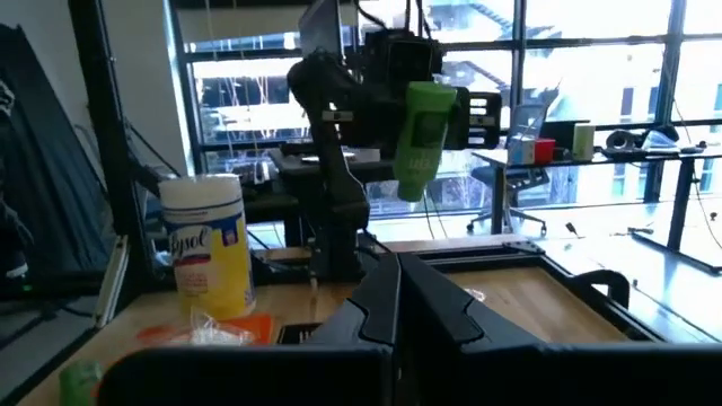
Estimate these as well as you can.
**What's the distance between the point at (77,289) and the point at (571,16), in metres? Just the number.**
4.109

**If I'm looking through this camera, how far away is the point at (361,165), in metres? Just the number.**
1.012

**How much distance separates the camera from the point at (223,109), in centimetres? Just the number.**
336.3

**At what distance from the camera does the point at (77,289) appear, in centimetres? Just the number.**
63.0

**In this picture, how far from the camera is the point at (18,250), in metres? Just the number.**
0.638

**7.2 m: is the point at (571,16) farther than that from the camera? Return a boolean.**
false

